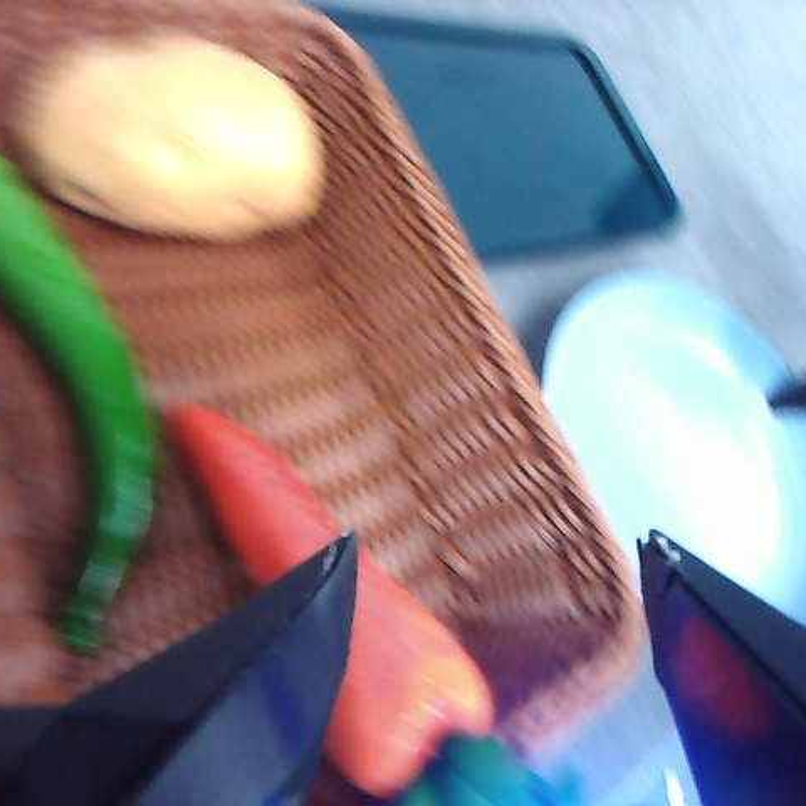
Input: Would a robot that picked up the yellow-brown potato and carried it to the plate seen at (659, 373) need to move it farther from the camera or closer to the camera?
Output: farther
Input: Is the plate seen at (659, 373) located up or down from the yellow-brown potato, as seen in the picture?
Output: down
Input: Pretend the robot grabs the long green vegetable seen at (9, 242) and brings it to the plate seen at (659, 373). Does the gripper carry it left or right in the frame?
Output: right
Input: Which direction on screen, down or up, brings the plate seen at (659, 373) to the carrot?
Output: down
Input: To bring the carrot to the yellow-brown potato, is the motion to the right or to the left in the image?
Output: left
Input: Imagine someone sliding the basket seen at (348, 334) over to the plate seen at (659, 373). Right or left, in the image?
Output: right
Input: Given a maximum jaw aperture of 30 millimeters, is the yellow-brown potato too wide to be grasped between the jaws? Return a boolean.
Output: true
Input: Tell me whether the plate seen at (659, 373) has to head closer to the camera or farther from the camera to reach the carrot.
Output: closer
